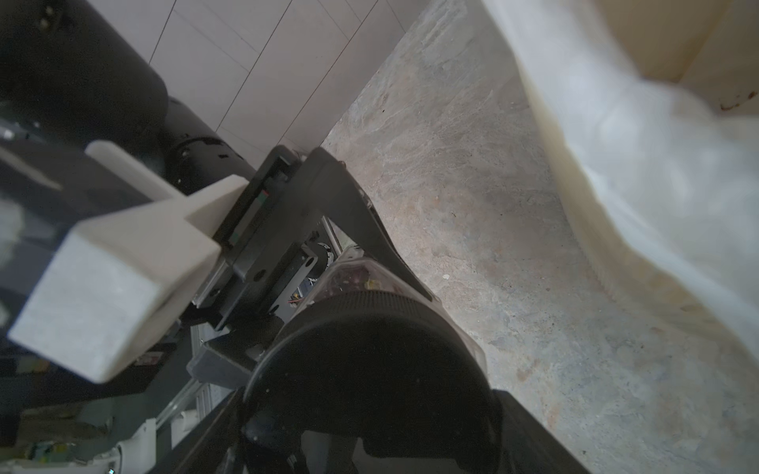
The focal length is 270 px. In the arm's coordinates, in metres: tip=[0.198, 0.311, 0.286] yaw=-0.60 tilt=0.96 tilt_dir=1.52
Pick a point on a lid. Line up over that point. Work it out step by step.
Lid: pixel (369, 370)
Spot straight below the gripper: (369, 403)
Offset right in the image: about 0.013 m
Offset up in the image: about 0.011 m
Image right, in the arm's axes = (cos(yaw), sin(yaw)) = (cos(-0.60), sin(-0.60)) = (0.825, -0.565)
Image up, in the arm's axes = (-sin(yaw), cos(yaw)) = (0.565, 0.825)
Move = offset right * image right + offset up * image up = 0.013 * (0.825, -0.565) + 0.011 * (0.565, 0.825) = (0.017, 0.002) m
Goal = tip + move = (0.198, 0.311) + (0.017, 0.002) = (0.215, 0.313) m
Distance to move = sqrt(0.017^2 + 0.002^2) = 0.017 m
Lined up already (within 0.02 m)? 0.017 < 0.02, so yes
